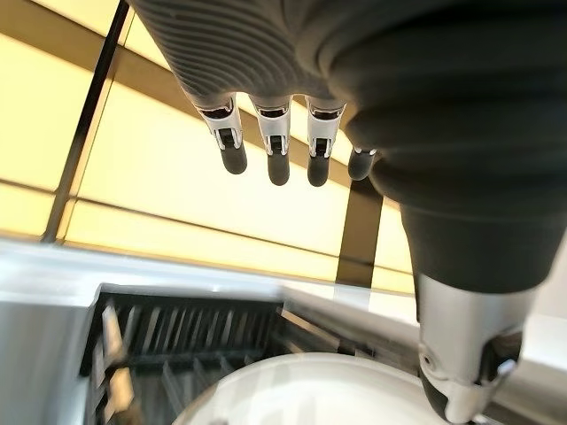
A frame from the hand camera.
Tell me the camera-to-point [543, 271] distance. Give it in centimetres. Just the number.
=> 5.9
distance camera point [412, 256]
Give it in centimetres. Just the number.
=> 7.3
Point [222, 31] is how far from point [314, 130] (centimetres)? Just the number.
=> 9.4
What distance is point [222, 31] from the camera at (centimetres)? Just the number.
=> 6.4
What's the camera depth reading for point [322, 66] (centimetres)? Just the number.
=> 6.1
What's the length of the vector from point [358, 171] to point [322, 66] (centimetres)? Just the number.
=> 10.7
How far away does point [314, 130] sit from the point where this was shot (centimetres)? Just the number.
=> 15.3
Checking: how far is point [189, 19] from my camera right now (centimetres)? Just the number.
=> 6.3
